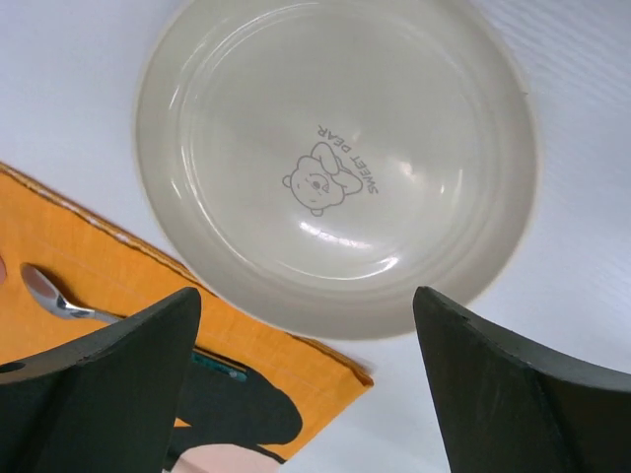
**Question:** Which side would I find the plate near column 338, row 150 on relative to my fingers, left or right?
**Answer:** right

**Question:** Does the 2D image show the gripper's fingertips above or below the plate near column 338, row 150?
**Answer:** below

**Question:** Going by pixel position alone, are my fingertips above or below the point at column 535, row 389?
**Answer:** above

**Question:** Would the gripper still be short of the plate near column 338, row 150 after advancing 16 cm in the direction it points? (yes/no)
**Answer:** no

